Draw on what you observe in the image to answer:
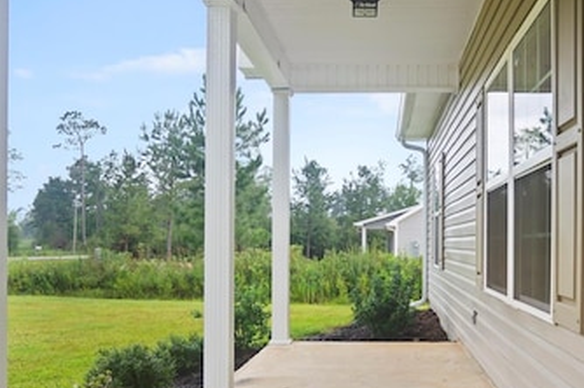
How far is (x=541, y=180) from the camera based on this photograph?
277 centimetres

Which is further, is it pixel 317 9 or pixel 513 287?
pixel 317 9

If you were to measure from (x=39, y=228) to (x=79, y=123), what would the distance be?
3.96 feet

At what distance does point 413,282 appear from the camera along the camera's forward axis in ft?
27.4

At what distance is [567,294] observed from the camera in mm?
2156

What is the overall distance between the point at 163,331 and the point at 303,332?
2.47 metres

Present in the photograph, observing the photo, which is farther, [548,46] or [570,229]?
[548,46]

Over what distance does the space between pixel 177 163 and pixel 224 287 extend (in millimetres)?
6268

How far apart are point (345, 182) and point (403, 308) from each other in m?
22.1

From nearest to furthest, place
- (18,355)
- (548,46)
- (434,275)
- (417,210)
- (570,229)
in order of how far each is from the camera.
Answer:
(570,229) → (548,46) → (18,355) → (434,275) → (417,210)

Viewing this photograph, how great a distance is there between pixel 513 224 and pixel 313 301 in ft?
25.1

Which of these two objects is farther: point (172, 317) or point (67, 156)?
point (172, 317)

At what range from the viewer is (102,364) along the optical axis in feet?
12.0

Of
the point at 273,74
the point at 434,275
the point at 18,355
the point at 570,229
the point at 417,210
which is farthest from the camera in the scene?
the point at 417,210

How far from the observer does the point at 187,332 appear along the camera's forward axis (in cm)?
552

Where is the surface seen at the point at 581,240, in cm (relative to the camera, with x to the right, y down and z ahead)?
(120, 19, 201)

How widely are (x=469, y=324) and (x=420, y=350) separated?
0.68 m

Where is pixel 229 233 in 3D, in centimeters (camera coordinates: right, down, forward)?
(-41, 29, 369)

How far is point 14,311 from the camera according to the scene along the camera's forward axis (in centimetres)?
471

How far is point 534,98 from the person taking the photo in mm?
2933

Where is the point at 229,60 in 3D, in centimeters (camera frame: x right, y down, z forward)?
(-39, -88, 374)

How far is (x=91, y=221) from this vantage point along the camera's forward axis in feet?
17.1

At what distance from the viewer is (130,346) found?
3888 millimetres
